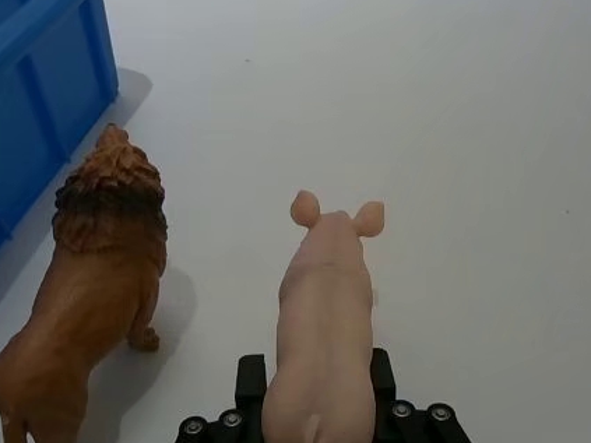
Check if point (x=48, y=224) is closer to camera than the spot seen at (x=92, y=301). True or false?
False.
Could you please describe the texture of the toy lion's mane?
The mane has a sculpted, wavy fur texture with a dark band towards the back.
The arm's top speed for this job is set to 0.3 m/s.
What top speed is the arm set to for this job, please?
The arm's top speed is set to 0.3 m/s.
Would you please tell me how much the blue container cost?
I'm sorry, but I can't tell the price of the blue container from the photo.
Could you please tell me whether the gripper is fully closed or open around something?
The gripper is partly open, with its jaws on either side of the toy pig.
